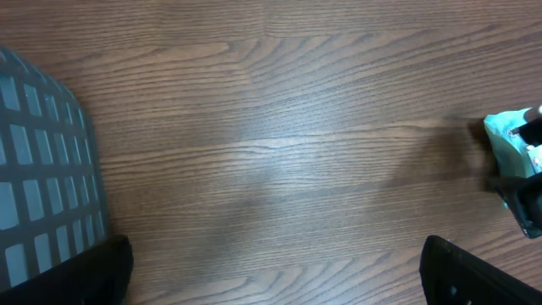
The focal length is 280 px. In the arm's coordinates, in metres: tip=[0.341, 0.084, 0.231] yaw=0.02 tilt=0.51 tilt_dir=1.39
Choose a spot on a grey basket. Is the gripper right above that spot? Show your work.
Grey basket: pixel (53, 207)
Where the gripper would land: (249, 190)
Error right in the image ≈ -0.149 m
Error up in the image ≈ -0.003 m
Image right, in the arm's axes = (cos(yaw), sin(yaw)) = (cos(0.02), sin(0.02)) = (1.000, 0.020)
Image up, in the arm's axes = (-sin(yaw), cos(yaw)) = (-0.020, 1.000)
Move = error right × image right + error up × image up = -0.149 × (1.000, 0.020) + (-0.003) × (-0.020, 1.000) = (-0.149, -0.006) m
Goal = tip + move = (0.341, 0.084) + (-0.149, -0.006) = (0.192, 0.078) m
Length of the move = √((-0.149)² + (-0.006)²) = 0.149 m
Lined up (within 0.02 m)? 0.149 ≥ 0.02, so no
